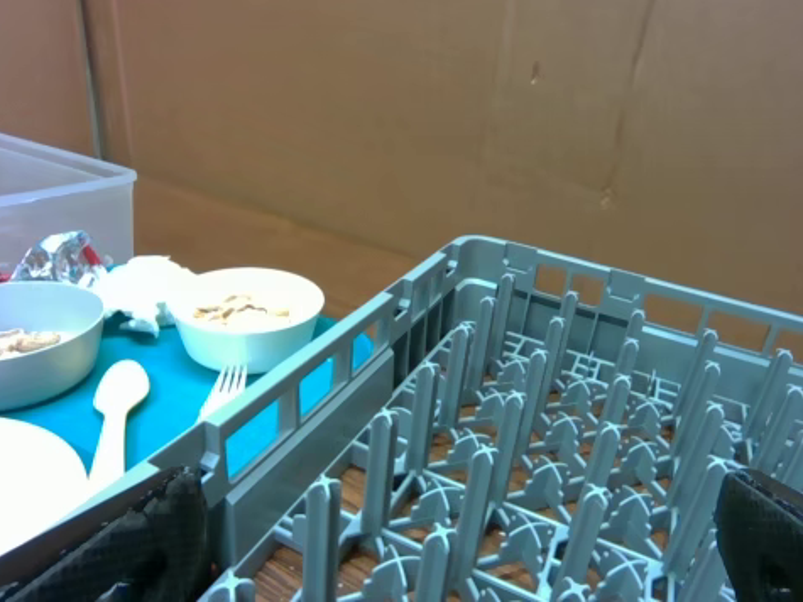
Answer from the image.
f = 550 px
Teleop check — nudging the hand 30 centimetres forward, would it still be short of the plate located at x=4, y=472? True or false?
false
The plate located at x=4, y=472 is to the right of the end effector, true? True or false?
false
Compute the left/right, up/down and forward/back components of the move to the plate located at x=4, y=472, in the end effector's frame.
left 25.4 centimetres; down 14.4 centimetres; forward 16.0 centimetres
